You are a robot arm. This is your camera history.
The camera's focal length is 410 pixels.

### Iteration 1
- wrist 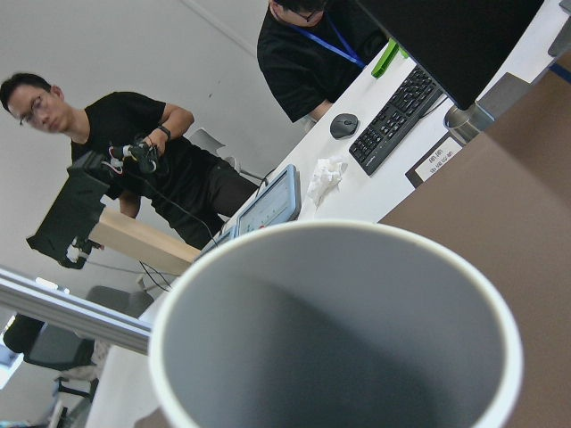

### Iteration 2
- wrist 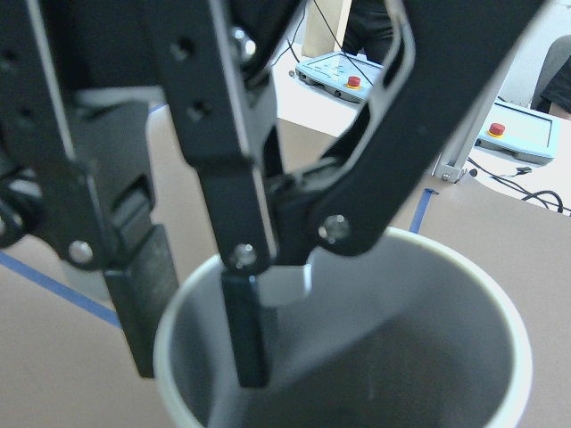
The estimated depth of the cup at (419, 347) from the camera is 136 millimeters.
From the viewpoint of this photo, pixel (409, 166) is 75 millimeters away.
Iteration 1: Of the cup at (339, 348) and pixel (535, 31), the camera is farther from pixel (535, 31).
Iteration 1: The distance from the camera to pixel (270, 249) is 129 millimeters.
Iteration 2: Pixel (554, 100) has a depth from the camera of 1235 millimeters.
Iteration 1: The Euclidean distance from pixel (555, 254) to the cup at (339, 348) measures 383 millimeters.
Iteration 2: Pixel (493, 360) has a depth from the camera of 108 millimeters.
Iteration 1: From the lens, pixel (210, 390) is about 114 millimeters away.
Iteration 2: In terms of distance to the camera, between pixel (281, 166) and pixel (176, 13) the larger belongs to pixel (281, 166).
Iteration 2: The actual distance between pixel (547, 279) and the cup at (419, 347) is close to 375 millimeters.
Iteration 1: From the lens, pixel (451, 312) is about 115 millimeters away.
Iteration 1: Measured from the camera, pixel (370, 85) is 1151 millimeters away.
